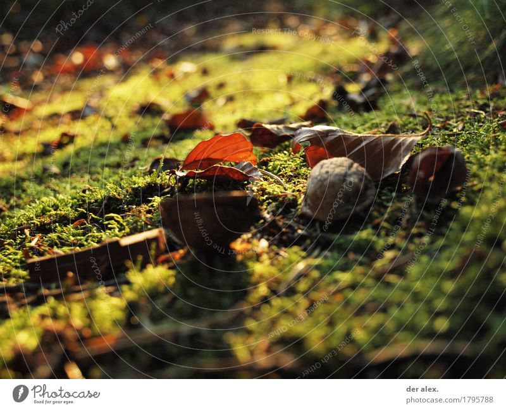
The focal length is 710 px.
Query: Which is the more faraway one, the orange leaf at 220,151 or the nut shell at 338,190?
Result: the orange leaf
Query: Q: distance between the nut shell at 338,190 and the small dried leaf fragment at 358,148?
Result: around 3.7 cm
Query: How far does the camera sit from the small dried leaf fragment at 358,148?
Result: around 28.7 cm
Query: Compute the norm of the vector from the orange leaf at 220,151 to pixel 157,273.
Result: around 6.7 cm
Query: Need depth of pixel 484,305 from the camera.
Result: around 22.3 cm
